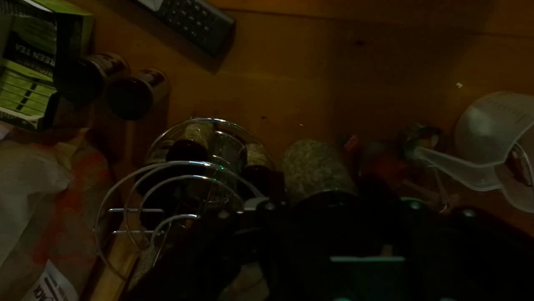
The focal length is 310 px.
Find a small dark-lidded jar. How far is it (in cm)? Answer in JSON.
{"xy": [136, 92], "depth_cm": 32.1}
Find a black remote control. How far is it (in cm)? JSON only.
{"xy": [195, 19], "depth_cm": 35.6}
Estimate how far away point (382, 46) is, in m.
0.397
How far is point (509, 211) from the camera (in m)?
0.512
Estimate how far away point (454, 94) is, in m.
0.426
